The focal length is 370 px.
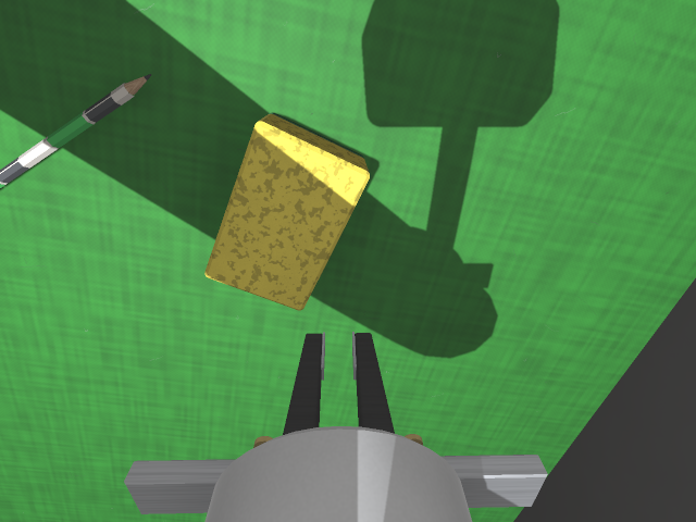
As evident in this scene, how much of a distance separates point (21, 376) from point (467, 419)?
14.19 inches

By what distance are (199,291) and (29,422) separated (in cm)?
20.5

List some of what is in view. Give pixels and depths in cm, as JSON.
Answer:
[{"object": "pencil", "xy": [71, 129], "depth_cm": 19.4}, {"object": "sponge", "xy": [286, 211], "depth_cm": 18.3}]

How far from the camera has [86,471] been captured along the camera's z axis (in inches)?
13.20

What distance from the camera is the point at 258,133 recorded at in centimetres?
16.6

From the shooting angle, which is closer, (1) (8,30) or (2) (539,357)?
(1) (8,30)

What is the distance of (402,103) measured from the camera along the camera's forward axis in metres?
0.20

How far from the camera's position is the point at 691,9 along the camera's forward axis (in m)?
0.18

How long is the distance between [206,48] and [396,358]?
235 mm

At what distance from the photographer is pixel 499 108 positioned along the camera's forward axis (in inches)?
7.96

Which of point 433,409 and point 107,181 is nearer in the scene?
point 107,181

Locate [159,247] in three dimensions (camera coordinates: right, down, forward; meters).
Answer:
(-0.121, -0.009, 0.234)

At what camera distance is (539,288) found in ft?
0.85

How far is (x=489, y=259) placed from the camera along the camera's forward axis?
0.25 m

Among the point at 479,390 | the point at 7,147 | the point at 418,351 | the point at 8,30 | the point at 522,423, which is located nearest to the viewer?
the point at 8,30

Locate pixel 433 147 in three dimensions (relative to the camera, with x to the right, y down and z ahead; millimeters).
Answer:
(49, -66, 211)

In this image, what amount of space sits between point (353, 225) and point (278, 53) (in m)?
0.10

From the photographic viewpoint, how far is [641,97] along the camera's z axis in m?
0.20
